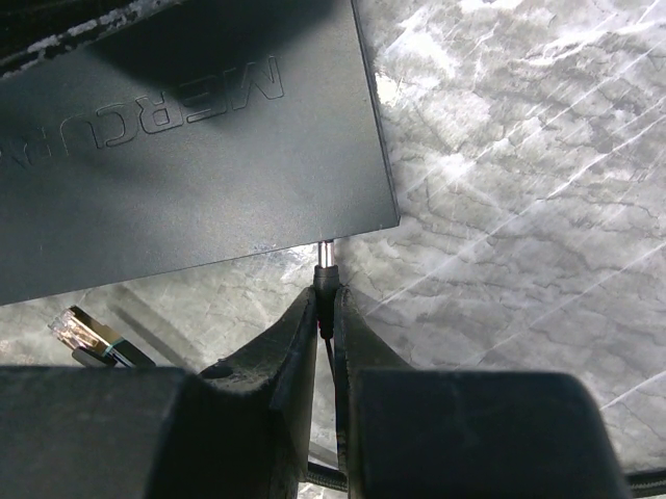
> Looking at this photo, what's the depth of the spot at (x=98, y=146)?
Roughly 13.6 cm
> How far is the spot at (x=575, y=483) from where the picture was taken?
Roughly 2.9 cm
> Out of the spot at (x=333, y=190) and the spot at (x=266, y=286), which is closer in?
The spot at (x=333, y=190)
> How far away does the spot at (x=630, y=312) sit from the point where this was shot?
Roughly 13.5 cm
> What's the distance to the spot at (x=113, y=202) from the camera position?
Roughly 14.0 cm
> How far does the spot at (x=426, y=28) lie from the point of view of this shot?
Roughly 13.0 cm
